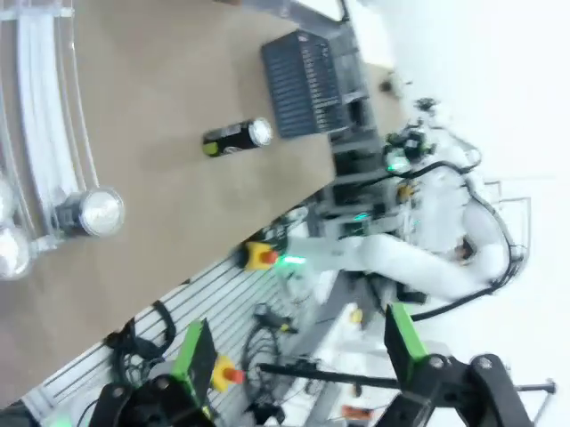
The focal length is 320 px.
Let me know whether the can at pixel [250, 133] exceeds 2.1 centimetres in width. Yes.
